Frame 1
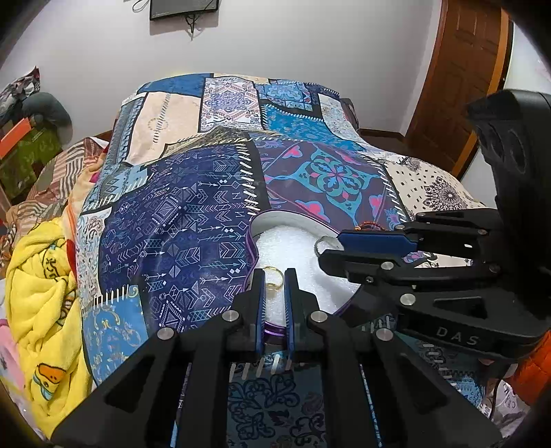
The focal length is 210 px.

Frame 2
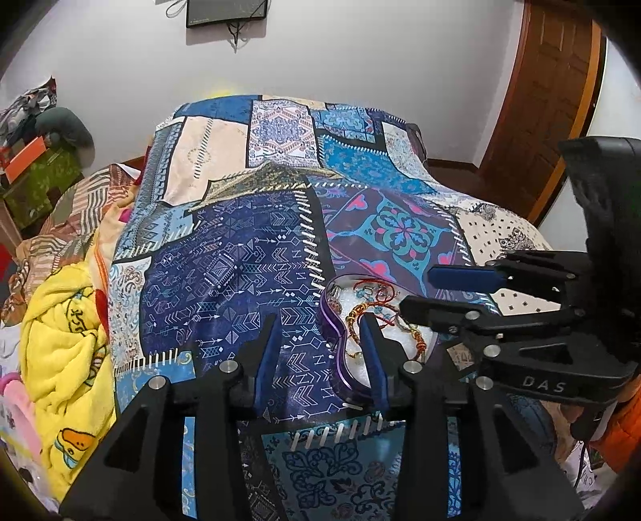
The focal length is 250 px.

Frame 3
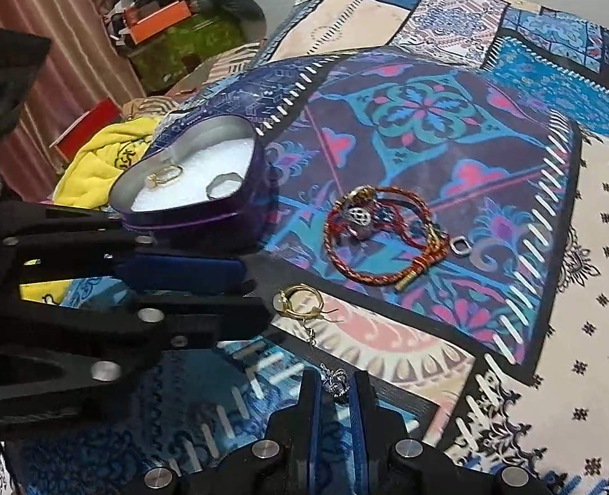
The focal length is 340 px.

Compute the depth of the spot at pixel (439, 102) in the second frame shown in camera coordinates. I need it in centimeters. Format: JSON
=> {"estimate_cm": 137.7}
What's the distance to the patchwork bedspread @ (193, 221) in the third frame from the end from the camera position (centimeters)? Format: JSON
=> {"estimate_cm": 19.5}
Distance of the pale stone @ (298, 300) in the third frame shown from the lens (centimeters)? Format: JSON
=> {"estimate_cm": 15.7}
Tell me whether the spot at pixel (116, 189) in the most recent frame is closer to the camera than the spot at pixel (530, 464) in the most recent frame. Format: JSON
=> {"estimate": false}
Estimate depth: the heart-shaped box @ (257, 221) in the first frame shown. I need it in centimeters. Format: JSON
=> {"estimate_cm": 16.7}
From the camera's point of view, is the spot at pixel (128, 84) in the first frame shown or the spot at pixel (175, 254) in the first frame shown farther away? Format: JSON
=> {"estimate": "spot at pixel (128, 84) in the first frame shown"}
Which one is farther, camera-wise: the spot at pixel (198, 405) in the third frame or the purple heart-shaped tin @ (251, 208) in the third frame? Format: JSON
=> {"estimate": "purple heart-shaped tin @ (251, 208) in the third frame"}
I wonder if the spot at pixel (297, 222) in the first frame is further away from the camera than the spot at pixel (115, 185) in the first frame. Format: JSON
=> {"estimate": false}
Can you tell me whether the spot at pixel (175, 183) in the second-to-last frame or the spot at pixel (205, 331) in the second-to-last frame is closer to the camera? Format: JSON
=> {"estimate": "spot at pixel (205, 331) in the second-to-last frame"}
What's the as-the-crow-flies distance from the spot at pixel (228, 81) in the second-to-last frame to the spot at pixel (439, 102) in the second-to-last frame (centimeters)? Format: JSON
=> {"estimate_cm": 142.4}
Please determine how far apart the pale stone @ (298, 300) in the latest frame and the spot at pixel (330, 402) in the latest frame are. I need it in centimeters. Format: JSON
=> {"estimate_cm": 5.2}
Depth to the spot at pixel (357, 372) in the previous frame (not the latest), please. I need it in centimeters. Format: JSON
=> {"estimate_cm": 15.2}
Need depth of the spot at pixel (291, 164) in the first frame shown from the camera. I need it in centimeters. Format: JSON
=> {"estimate_cm": 25.7}
